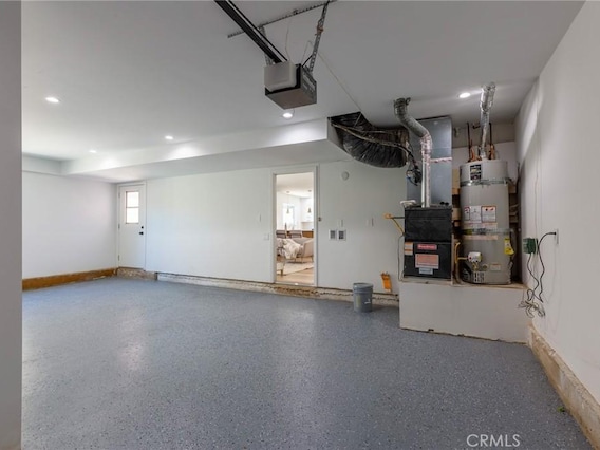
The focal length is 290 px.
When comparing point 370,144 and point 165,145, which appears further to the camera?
point 165,145

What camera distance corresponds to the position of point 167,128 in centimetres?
392

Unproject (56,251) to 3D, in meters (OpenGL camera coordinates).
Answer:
(-4.90, -0.54, -5.93)

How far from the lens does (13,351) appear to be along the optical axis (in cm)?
140

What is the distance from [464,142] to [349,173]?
1.61 meters

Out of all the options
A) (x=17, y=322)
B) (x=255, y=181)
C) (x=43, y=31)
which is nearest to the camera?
(x=17, y=322)

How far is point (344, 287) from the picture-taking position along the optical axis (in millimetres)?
4543

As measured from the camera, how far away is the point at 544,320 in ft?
7.84

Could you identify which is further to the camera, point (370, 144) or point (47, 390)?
point (370, 144)

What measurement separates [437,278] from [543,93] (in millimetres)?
1928

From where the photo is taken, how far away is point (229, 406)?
186cm

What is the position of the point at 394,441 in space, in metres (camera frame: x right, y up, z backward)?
(0.51, -1.15, -1.55)

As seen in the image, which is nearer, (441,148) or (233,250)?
(441,148)

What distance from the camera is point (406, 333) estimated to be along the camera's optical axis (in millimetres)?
3099

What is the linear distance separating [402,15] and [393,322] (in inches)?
117

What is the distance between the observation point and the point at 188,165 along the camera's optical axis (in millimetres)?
5049

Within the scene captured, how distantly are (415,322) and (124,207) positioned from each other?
22.2 ft

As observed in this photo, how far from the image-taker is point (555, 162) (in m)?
2.13

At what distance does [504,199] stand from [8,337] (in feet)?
12.9

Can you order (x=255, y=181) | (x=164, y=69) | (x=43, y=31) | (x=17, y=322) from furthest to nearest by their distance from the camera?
(x=255, y=181) > (x=164, y=69) > (x=43, y=31) > (x=17, y=322)

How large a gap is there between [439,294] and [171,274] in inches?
207

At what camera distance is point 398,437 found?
1571 mm

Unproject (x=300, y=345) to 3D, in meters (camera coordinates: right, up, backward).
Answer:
(0.01, -1.16, -2.80)
